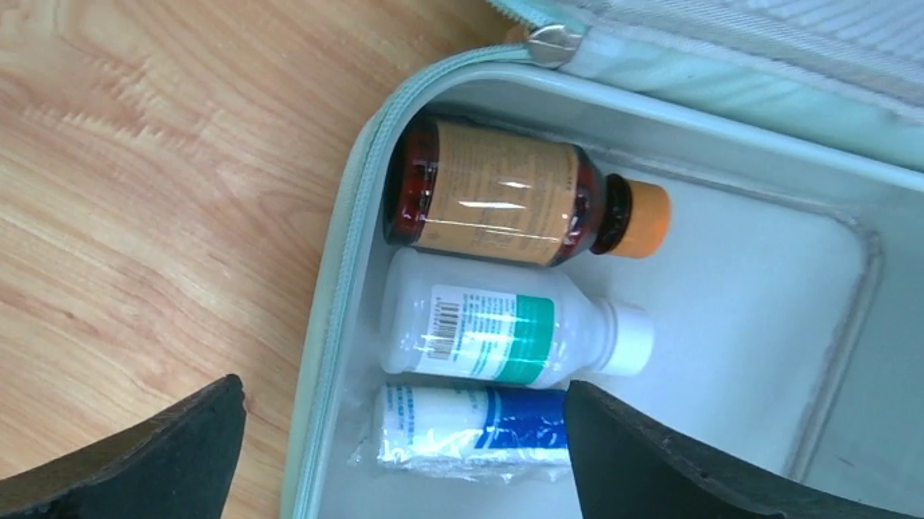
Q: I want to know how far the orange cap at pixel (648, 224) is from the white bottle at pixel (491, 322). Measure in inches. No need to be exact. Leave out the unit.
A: 3
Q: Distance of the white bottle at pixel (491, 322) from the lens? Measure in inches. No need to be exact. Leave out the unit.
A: 8
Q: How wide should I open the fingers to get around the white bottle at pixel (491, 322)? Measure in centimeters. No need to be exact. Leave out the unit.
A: 4
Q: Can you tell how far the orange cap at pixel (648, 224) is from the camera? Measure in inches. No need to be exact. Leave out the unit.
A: 8
